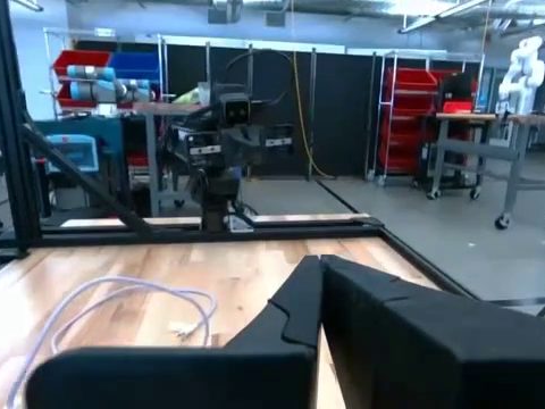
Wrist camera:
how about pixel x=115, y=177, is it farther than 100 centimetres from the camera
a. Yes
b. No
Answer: a. Yes
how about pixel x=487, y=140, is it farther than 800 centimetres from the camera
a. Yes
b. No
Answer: b. No
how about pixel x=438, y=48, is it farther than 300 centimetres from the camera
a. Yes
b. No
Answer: a. Yes
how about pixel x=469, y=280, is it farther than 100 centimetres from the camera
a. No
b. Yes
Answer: b. Yes
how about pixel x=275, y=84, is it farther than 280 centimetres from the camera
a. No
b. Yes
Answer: b. Yes
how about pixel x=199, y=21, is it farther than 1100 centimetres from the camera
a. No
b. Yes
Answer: a. No
